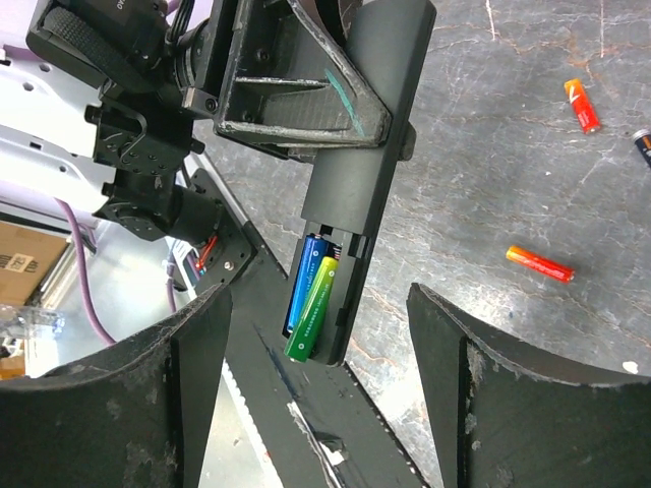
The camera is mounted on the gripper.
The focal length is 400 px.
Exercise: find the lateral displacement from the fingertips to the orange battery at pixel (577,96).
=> 7.2 inches right.
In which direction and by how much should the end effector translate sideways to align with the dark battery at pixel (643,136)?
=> 8.0 inches right.
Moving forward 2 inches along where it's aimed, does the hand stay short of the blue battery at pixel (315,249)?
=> No.
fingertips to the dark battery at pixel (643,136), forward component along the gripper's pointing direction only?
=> 4.9 inches.
